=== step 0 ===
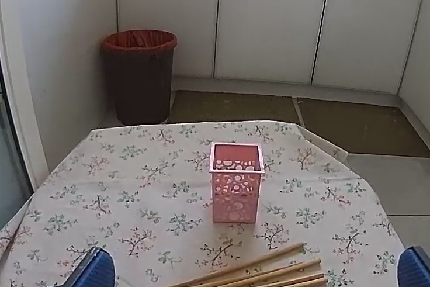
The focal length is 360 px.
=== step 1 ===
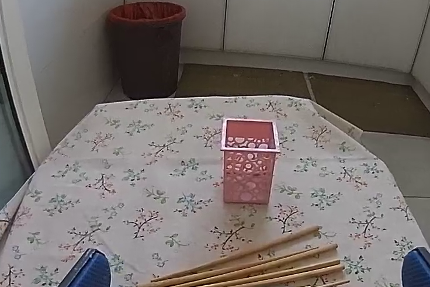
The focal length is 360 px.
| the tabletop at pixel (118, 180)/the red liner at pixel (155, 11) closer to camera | tabletop |
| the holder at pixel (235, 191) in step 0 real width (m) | 0.070 |
